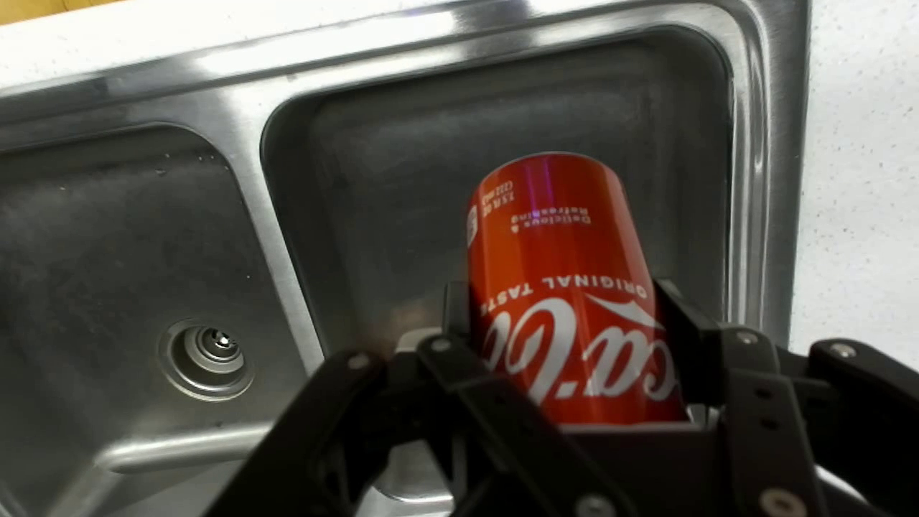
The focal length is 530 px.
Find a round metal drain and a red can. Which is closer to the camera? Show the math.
Round metal drain: at (202, 360), depth ≈ 65.3 cm
Red can: at (569, 332), depth ≈ 12.9 cm
Depths: 12.9 < 65.3
Closer: red can
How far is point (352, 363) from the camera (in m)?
0.11
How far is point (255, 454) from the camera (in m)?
0.09
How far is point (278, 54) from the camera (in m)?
0.36
